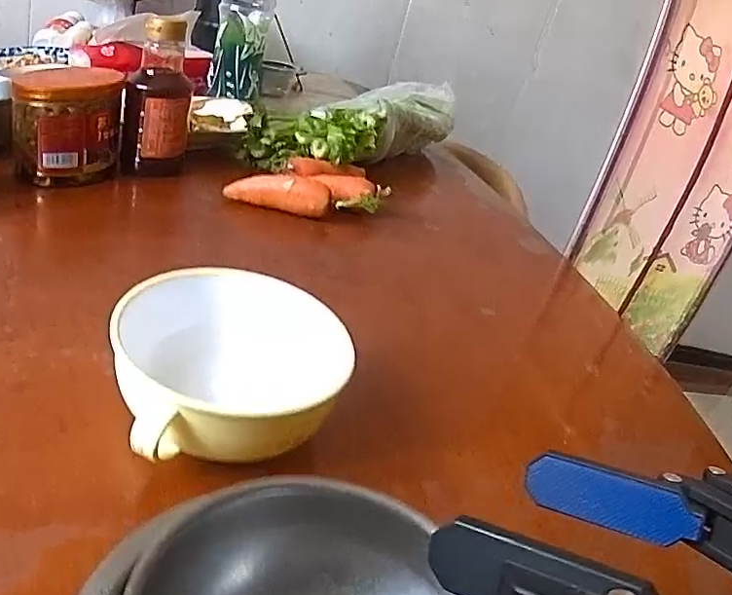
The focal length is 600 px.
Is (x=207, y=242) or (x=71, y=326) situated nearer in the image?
(x=71, y=326)

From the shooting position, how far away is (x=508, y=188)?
0.942 m

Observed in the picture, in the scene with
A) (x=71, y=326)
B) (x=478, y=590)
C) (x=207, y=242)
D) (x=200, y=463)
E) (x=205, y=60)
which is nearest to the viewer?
(x=478, y=590)

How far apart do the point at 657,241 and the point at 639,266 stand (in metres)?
0.120

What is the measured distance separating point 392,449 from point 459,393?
0.260ft

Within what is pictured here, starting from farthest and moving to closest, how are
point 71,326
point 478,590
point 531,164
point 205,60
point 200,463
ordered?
point 531,164, point 205,60, point 71,326, point 200,463, point 478,590

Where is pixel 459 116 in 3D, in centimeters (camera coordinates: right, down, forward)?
(25.4, -47.5, 149.2)

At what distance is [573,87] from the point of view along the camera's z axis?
154.7 cm

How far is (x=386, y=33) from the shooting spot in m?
1.309

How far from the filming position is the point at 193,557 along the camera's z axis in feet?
0.504

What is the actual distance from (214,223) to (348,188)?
0.132 metres

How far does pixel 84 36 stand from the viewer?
2.729 feet

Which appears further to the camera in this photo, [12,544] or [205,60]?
[205,60]

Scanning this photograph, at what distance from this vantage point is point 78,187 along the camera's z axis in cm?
48.1

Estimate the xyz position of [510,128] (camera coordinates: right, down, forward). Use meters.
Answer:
(0.402, -0.475, 1.563)

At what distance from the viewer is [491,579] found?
0.402ft

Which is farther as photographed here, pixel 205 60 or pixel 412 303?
pixel 205 60

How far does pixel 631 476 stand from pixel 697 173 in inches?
83.62

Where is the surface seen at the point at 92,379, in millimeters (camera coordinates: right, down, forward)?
(-140, 38, 283)

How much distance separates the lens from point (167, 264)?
0.400m

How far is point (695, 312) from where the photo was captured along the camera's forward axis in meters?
2.335

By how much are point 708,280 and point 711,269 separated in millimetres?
64

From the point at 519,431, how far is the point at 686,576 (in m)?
0.143
